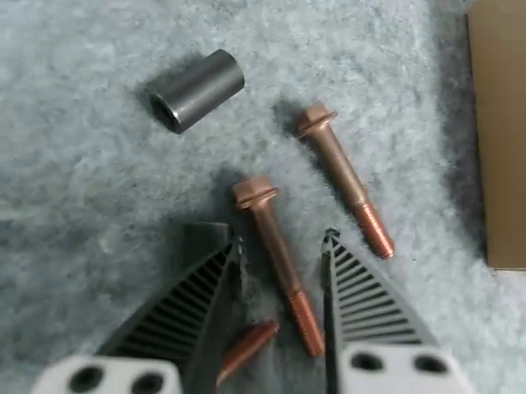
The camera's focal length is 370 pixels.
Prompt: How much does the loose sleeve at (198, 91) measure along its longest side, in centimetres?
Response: 3.7 cm.

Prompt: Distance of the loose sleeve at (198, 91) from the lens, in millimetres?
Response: 137 mm.

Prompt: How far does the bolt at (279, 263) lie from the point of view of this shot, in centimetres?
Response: 14.2 cm.

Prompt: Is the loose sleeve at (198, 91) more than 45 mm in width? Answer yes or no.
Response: No.

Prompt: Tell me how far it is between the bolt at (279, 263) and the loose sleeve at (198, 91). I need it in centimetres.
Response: 7.1 cm.

